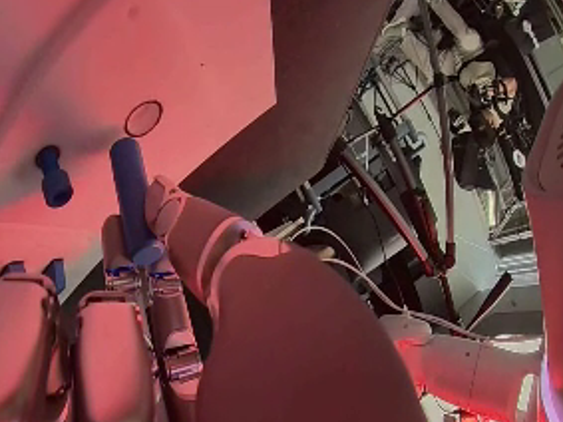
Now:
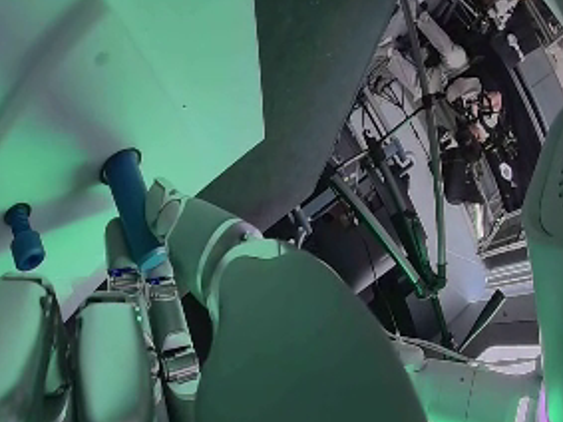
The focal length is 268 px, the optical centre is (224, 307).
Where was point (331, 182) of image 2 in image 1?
[341, 157]
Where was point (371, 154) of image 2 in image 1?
[381, 131]
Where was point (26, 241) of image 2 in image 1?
[55, 180]
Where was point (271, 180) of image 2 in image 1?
[282, 148]
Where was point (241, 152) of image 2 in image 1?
[254, 115]
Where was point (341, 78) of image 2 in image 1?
[349, 48]
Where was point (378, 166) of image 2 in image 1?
[389, 143]
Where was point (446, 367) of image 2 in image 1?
[452, 342]
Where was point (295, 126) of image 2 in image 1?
[305, 94]
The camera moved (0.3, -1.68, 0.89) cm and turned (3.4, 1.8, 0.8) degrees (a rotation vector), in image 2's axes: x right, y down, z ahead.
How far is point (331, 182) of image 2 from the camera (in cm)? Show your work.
In image 1: (341, 157)
Lens distortion: too large to triangulate
Estimated depth: about 54.6 cm
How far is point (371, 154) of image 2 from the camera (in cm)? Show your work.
In image 1: (381, 131)
Lens distortion: too large to triangulate
Estimated depth: about 54.7 cm
